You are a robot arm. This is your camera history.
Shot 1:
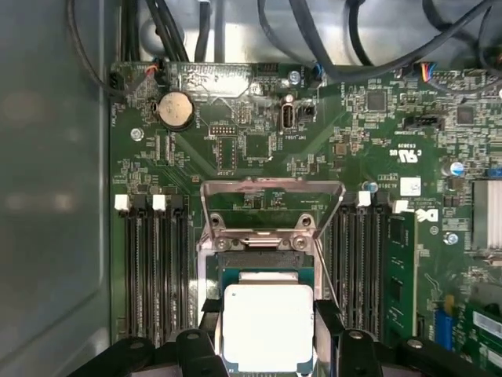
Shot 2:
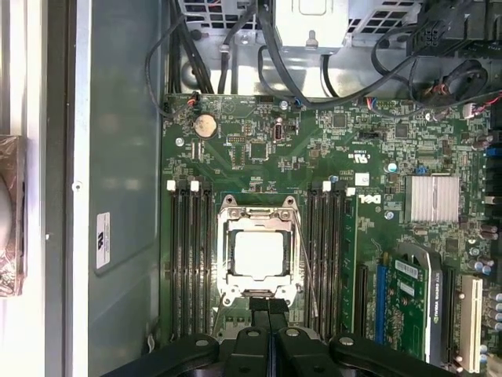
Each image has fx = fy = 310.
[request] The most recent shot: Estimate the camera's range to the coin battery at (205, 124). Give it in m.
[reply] approximately 0.281 metres
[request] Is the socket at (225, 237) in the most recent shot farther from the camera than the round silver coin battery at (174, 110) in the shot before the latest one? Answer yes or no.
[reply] yes
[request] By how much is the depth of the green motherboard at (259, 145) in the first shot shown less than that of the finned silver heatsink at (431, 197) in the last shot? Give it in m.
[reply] 0.090 metres
